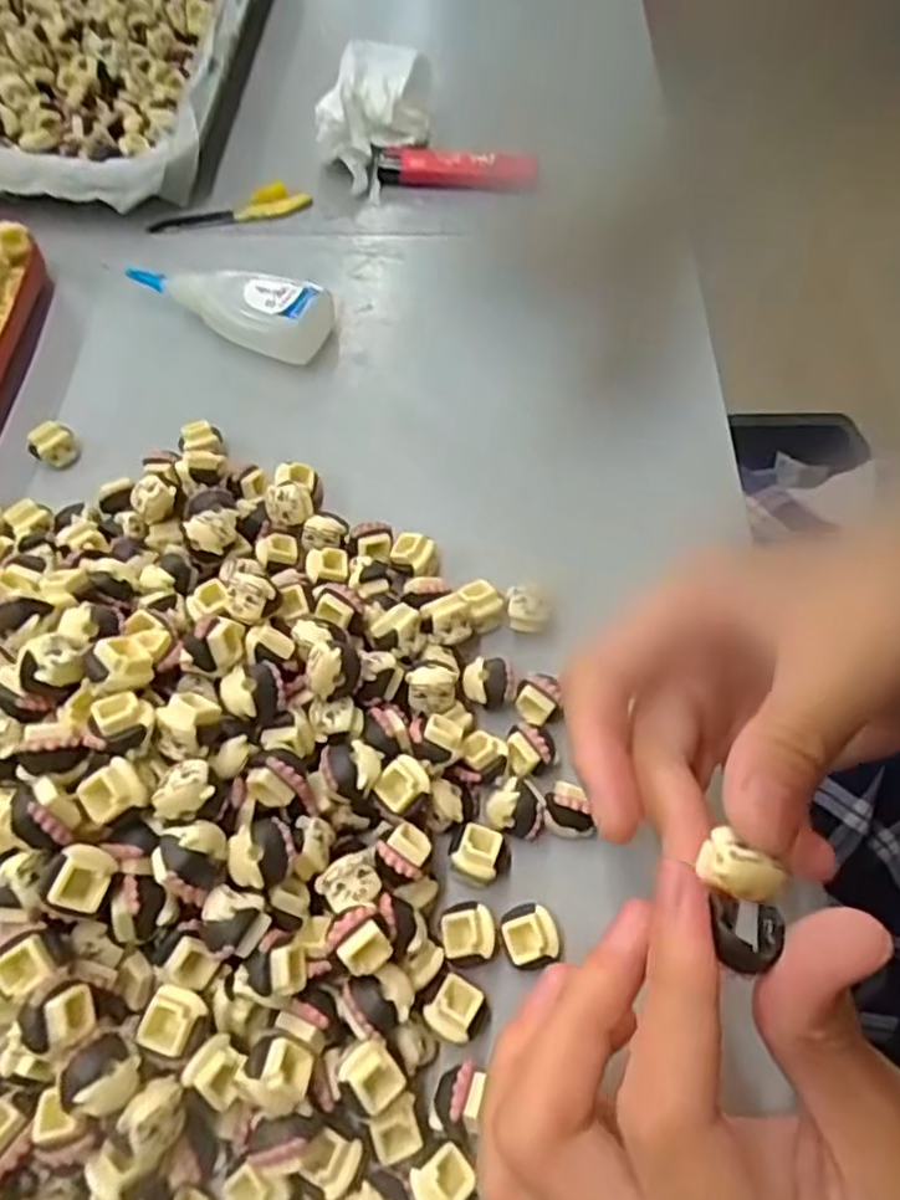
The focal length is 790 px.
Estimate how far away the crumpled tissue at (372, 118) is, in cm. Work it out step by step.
Opposite edges: (364, 39), (364, 195)
True size parallel to the image plane: about 8.0 cm
Size in the image = 195 - 39 = 156 px
Distance from the camera = focal length * true size / size in the image = 790 * 8.0 / 156 = 40.5 cm
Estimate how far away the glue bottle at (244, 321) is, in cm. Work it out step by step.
Opposite edges: (125, 274), (336, 314)
True size parallel to the image plane: about 9.2 cm
Size in the image = sqrt((336 - 125)^2 + (314 - 274)^2) = 215 px
Distance from the camera = focal length * true size / size in the image = 790 * 9.2 / 215 = 33.8 cm
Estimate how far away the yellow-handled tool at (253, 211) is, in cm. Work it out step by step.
Opposite edges: (152, 233), (303, 192)
True size parallel to the image plane: about 7.6 cm
Size in the image = sqrt((303 - 152)^2 + (233 - 192)^2) = 156 px
Distance from the camera = focal length * true size / size in the image = 790 * 7.6 / 156 = 38.5 cm
